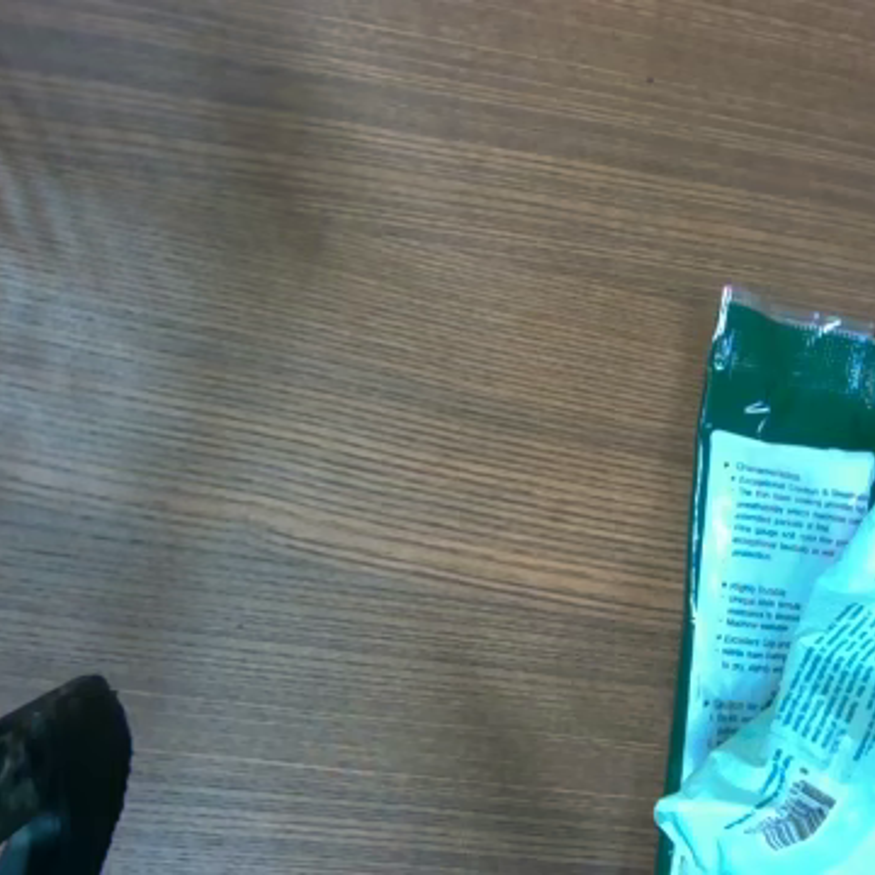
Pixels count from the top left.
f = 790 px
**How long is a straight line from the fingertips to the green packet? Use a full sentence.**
The gap between the jaw tips and the green packet is about 18.8 cm.

